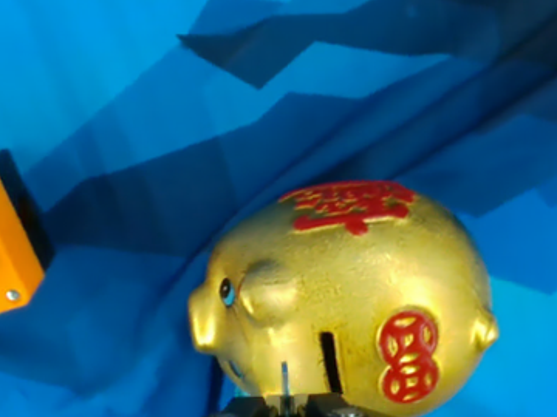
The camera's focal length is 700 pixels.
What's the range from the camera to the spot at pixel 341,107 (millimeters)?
Approximately 412 mm.
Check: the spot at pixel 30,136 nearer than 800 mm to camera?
Yes.
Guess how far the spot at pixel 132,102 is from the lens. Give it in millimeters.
Approximately 403 mm.
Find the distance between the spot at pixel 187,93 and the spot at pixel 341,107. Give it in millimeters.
Approximately 89 mm.
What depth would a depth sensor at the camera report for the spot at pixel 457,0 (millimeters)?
Approximately 396 mm.
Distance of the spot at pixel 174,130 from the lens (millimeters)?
Approximately 410 mm.
